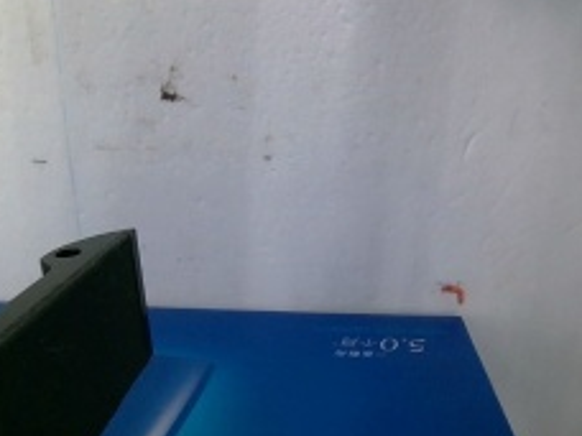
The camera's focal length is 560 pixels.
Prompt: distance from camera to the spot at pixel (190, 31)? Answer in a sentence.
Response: It's about 21.1 cm away.

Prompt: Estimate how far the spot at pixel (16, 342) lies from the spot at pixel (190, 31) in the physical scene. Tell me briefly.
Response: Around 16.3 cm, point to point.

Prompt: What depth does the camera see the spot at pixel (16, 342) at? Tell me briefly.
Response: Around 7.0 cm.

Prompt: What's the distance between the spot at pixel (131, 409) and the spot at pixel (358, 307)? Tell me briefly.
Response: Roughly 10.1 cm.

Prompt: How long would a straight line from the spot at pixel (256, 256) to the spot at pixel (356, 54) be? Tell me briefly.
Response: Estimated: 8.8 cm.

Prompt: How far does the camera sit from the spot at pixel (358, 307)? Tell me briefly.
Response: Somewhere near 22.8 cm.

